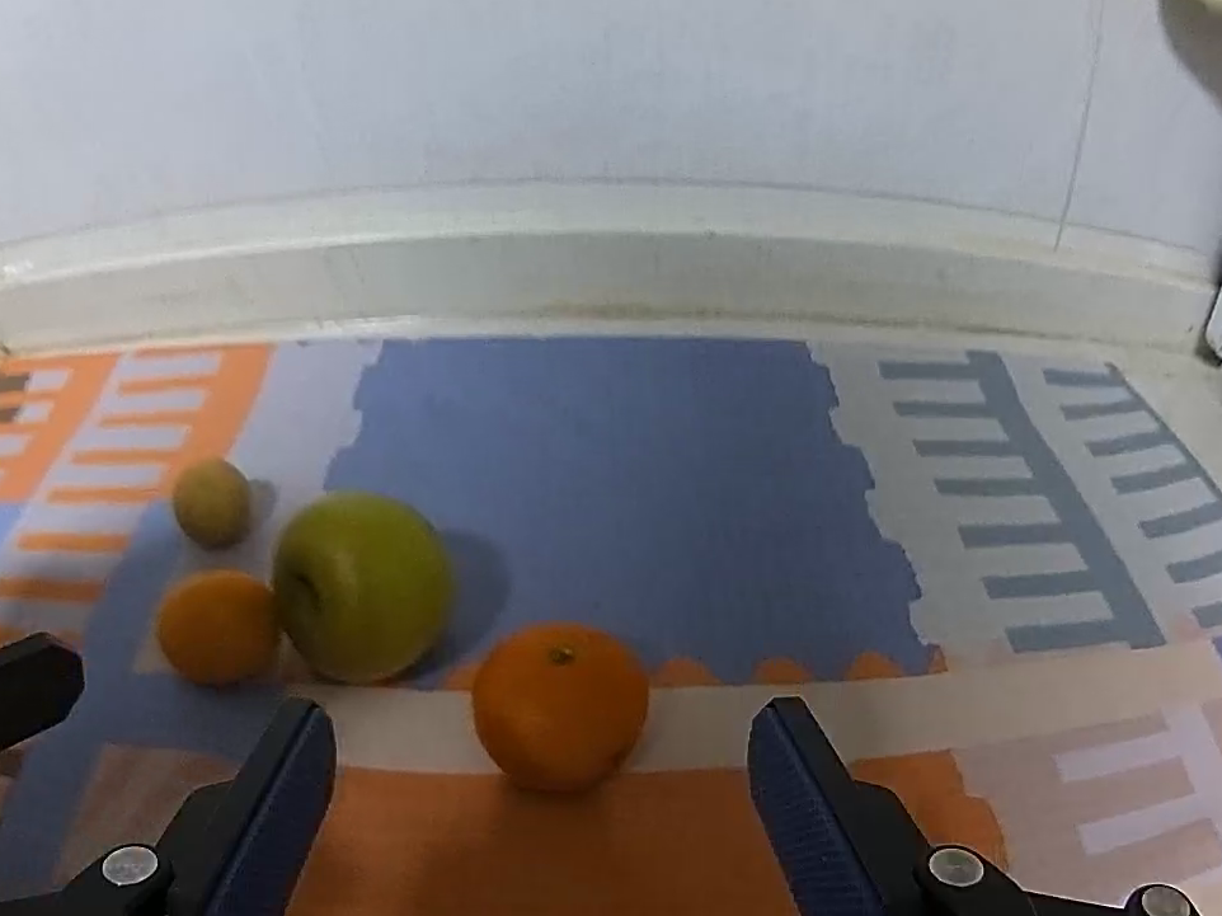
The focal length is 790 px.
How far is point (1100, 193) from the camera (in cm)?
31.1
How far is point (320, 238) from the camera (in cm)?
33.9
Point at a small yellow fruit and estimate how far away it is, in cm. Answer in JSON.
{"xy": [215, 503], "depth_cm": 23.7}
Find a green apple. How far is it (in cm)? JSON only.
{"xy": [363, 573], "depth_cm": 18.1}
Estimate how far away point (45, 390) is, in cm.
32.8
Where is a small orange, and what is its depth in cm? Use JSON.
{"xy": [562, 699], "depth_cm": 16.6}
